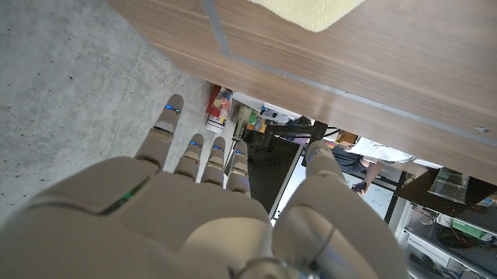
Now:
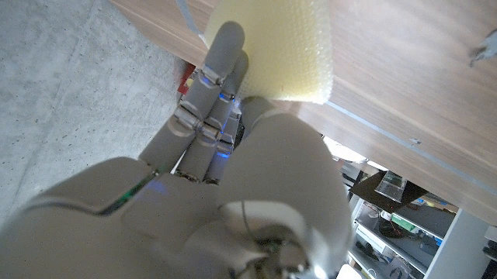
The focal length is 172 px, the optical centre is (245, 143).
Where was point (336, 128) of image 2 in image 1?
[373, 126]
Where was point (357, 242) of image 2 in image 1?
[411, 254]
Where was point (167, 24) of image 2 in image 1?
[202, 54]
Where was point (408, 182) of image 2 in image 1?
[471, 179]
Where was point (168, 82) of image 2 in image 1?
[197, 105]
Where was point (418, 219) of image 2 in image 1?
[488, 224]
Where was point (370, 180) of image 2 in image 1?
[418, 180]
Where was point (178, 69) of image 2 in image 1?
[205, 92]
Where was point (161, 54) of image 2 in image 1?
[191, 81]
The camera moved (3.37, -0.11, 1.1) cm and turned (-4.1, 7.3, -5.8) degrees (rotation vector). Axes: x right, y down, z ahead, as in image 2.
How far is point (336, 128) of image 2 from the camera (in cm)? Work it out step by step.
Match in image 1: (373, 126)
Lens distortion: small
Without the rotation = (373, 126) rotated by (4.1, -7.3, 5.8) degrees = (344, 126)
Parallax in x = 344 - 336 = 8 px, too small to triangulate
Depth ≈ 43.6 cm
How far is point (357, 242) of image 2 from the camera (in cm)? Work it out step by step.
Match in image 1: (411, 254)
Lens distortion: small, but non-square pixels can throw off triangulation
Depth ≈ 229.7 cm
